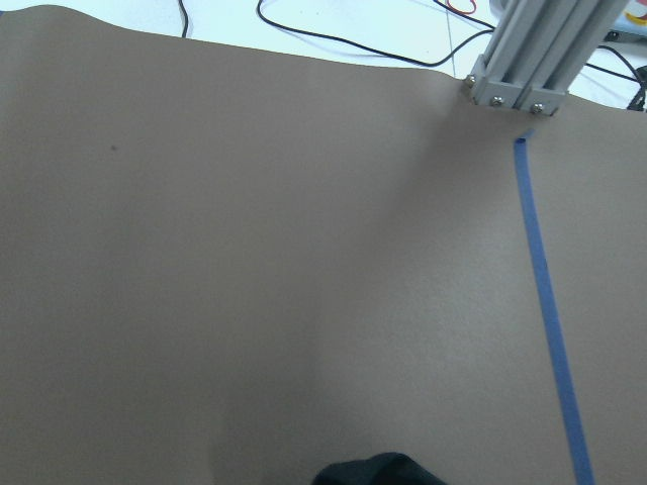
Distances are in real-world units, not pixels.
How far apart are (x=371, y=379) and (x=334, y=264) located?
70mm

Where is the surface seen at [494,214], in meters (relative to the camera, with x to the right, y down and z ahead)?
(0.114, -0.021, 0.315)

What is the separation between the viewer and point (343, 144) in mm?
329

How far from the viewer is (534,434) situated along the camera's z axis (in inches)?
9.60

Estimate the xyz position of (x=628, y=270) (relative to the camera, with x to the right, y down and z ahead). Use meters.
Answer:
(0.199, 0.016, 0.306)

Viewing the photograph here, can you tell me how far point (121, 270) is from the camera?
262 mm

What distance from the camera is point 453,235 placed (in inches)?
11.90

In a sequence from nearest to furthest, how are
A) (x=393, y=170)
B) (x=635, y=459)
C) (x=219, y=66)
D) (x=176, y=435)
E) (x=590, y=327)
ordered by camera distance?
(x=176, y=435) → (x=635, y=459) → (x=590, y=327) → (x=393, y=170) → (x=219, y=66)

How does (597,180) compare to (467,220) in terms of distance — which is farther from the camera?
(597,180)

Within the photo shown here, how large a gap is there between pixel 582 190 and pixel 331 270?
0.649 feet

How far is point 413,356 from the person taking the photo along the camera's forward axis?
0.258 meters

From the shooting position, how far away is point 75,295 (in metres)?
0.251

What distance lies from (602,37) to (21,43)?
0.402 meters

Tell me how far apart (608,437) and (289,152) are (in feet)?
0.823

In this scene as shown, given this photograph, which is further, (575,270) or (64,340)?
(575,270)

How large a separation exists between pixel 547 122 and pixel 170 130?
0.919ft

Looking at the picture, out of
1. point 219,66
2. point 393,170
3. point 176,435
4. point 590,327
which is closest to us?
point 176,435

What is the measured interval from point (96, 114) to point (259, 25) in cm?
29.9

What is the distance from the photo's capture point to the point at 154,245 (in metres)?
0.272

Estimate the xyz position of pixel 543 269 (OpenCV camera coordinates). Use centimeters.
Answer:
(13.9, 1.5, 29.8)

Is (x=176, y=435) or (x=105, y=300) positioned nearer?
(x=176, y=435)

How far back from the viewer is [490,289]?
0.285 meters

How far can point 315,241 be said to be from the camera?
0.941 feet
